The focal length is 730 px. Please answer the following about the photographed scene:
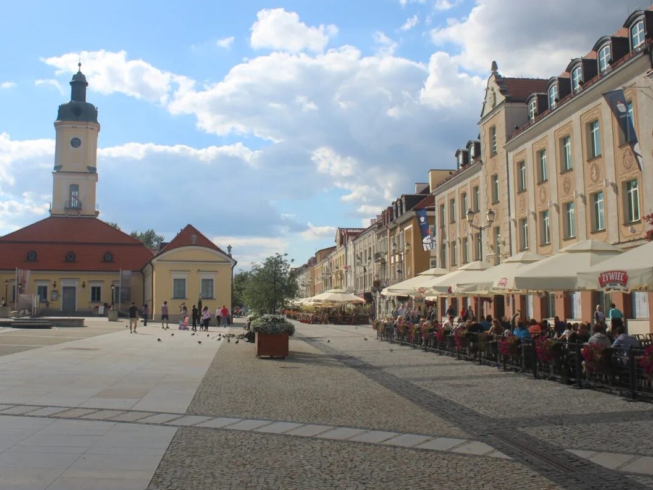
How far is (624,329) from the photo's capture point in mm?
18368

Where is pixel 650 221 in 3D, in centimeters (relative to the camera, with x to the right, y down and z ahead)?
(924, -68, 2149)

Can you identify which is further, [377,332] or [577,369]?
[377,332]

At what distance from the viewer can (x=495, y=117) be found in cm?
3803

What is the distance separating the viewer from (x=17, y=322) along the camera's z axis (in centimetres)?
3982

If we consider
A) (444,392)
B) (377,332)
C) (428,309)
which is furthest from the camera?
(428,309)

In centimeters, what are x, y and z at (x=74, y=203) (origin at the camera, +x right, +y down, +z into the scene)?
(-2598, -426, 7407)

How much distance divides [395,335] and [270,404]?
19.7m

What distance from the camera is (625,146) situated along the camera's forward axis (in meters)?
25.2

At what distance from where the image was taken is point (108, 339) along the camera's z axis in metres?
31.0

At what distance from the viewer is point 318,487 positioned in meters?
6.77

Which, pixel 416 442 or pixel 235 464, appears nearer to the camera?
pixel 235 464

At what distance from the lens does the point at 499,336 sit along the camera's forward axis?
19.5 m

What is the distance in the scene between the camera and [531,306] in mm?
33820

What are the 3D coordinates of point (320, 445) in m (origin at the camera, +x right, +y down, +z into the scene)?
(-0.08, 2.38, 8.82)

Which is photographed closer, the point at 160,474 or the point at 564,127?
the point at 160,474

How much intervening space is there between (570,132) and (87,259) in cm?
4941

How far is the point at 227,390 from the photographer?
552 inches

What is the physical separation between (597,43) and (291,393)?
2026 cm

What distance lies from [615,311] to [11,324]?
3193 centimetres

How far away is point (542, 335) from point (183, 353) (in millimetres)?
11777

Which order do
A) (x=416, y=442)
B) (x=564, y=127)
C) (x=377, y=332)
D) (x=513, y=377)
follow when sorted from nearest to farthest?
1. (x=416, y=442)
2. (x=513, y=377)
3. (x=564, y=127)
4. (x=377, y=332)

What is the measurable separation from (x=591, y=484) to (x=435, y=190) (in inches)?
1716
